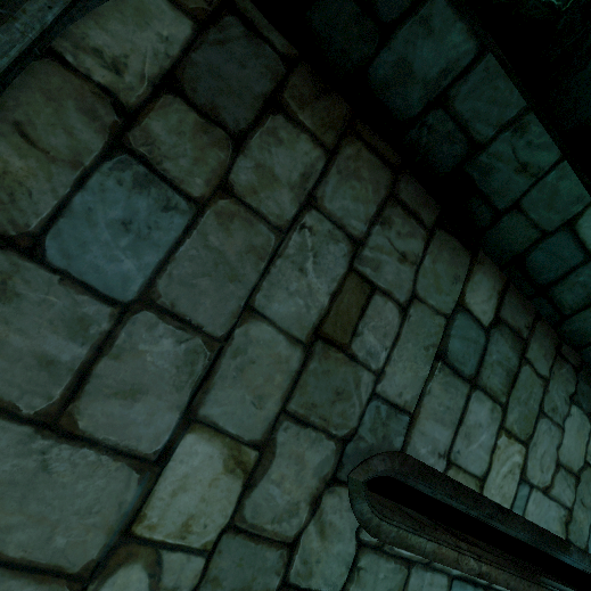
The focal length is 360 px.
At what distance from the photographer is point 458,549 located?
1917 mm

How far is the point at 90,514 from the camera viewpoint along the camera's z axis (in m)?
1.12

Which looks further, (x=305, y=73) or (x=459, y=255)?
(x=459, y=255)

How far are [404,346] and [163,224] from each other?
120 cm

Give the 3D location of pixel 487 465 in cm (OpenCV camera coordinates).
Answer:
(106, 93, 201)

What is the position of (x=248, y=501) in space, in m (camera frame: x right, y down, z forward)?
(-0.17, 0.76, 1.37)

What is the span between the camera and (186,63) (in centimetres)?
126

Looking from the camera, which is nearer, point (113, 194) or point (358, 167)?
point (113, 194)

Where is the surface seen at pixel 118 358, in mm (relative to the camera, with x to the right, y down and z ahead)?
(-557, 197, 1164)

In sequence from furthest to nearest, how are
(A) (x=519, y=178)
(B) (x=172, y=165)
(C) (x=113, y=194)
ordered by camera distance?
(A) (x=519, y=178) > (B) (x=172, y=165) > (C) (x=113, y=194)

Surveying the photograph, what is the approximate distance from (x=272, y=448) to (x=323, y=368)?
0.37 metres

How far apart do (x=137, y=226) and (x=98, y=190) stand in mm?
149

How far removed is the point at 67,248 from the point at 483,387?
6.75 ft

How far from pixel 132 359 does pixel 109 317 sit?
15 cm

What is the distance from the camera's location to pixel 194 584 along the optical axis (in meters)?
1.27

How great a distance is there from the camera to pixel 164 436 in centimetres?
122

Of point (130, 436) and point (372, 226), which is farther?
point (372, 226)

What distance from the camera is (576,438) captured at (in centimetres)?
248

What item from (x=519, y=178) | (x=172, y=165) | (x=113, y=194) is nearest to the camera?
(x=113, y=194)

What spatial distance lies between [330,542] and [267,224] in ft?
4.36

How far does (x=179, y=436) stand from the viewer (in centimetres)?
124

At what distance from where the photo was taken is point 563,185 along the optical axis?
1.81m

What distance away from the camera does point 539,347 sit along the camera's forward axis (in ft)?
7.48
